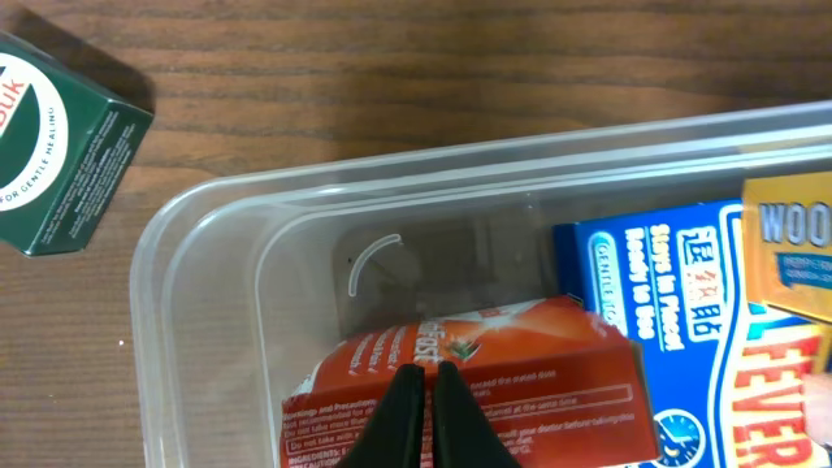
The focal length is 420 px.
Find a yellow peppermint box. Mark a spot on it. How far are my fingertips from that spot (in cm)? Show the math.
Where the fingertips would meet: pixel (415, 385), depth ≈ 9.5 cm
Yellow peppermint box: pixel (787, 202), depth ≈ 12.0 cm
Ahead = object depth - fingertip depth = 12.0 - 9.5 = 2.5 cm
Right of the fingertips ≈ 10.7 cm
Down from the fingertips ≈ -4.3 cm
Distance = √(ahead² + right² + down²) = √(2.5² + 10.7² + (-4.3)²) = 11.8 cm
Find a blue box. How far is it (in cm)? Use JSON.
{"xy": [648, 268], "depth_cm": 13.8}
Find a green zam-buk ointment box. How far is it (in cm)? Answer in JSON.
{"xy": [73, 130], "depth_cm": 14.7}
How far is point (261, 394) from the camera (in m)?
0.172
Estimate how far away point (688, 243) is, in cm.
13.8
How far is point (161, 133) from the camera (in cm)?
17.1
